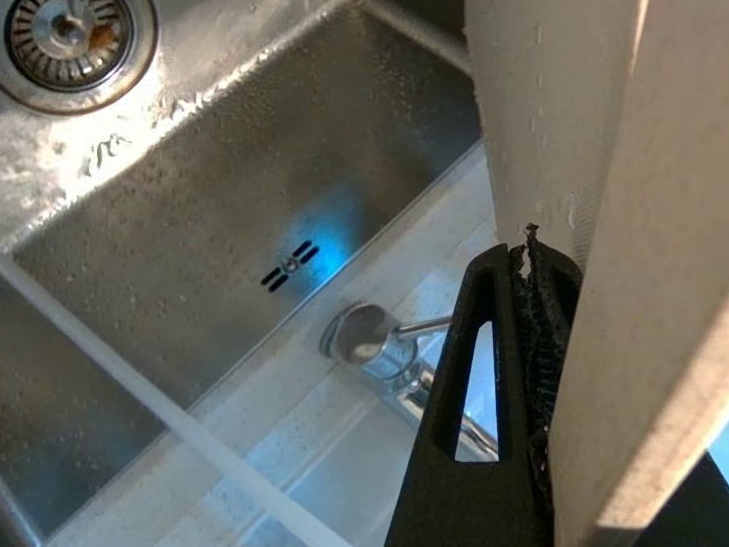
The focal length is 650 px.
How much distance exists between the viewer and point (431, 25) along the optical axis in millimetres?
607

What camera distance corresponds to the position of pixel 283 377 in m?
0.532

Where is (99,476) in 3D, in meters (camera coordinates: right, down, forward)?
(-0.180, 0.141, 0.478)

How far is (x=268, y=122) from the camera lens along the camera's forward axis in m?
0.587

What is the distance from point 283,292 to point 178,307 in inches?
3.11

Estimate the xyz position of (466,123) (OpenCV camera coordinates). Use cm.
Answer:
(9.3, -13.5, 57.8)

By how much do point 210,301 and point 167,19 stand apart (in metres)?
0.220

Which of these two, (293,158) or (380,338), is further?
(293,158)

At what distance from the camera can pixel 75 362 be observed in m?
0.513

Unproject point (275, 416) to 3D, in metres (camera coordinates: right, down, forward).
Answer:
(-0.072, 0.120, 0.561)

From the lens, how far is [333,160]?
57.0 cm

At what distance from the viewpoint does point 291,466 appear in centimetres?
56.0

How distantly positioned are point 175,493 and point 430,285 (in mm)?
277

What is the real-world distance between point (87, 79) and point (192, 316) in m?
0.190

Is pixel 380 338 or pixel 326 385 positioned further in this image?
pixel 326 385

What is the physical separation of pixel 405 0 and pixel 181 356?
1.223 ft

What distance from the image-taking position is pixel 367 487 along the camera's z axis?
549 millimetres

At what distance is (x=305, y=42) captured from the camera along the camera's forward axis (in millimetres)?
620

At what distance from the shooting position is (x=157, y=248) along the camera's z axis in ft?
1.789

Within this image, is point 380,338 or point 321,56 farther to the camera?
point 321,56

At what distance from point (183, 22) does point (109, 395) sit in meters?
0.293
